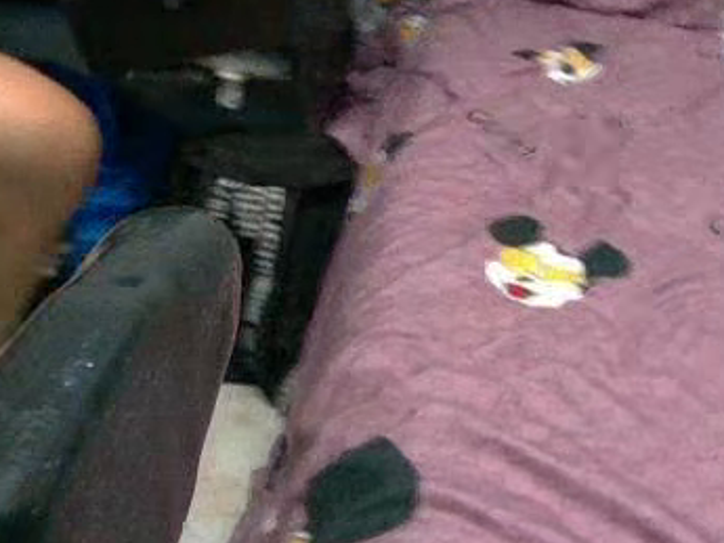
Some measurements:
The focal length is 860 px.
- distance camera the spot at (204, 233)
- 9.3 cm
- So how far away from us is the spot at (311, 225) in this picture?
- 113.6 cm
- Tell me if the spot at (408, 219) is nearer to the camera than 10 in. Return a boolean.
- false
